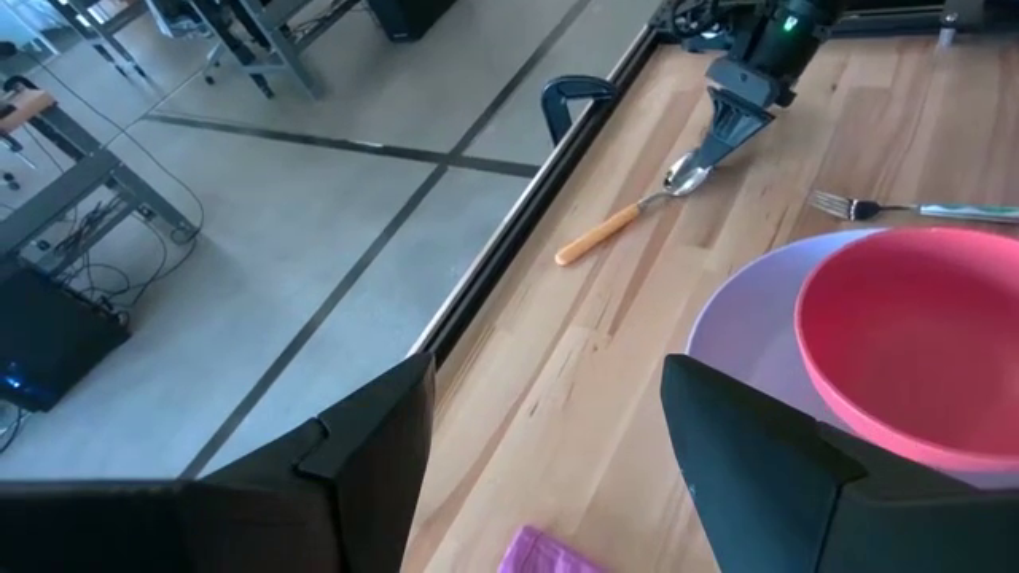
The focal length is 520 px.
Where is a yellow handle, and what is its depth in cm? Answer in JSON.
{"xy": [616, 222], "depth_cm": 51.9}
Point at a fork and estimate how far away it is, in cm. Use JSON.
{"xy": [854, 209], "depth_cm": 43.5}
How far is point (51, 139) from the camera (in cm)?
239.7
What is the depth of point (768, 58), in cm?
43.6
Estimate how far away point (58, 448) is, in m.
2.04
